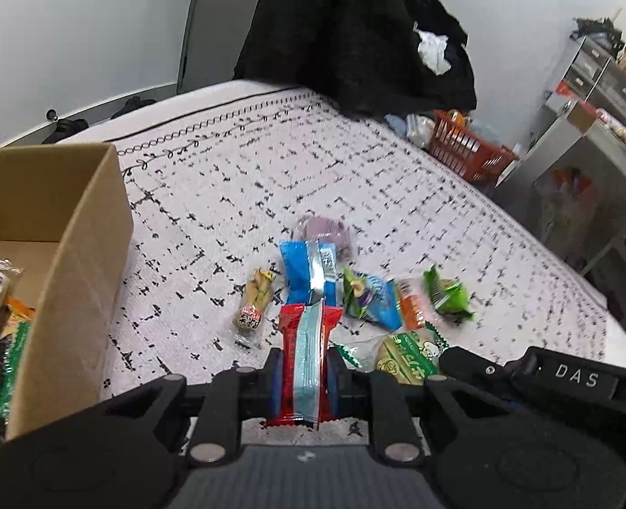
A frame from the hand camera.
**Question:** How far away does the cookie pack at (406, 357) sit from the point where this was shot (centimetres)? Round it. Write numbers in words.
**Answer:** Nineteen centimetres

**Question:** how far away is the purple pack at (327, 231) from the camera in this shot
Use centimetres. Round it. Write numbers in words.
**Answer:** Twenty-eight centimetres

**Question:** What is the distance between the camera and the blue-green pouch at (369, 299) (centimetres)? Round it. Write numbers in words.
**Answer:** Twenty-five centimetres

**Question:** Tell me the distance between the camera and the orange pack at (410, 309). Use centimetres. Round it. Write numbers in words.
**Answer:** Twenty-six centimetres

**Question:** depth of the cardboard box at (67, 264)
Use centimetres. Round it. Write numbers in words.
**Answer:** Thirteen centimetres

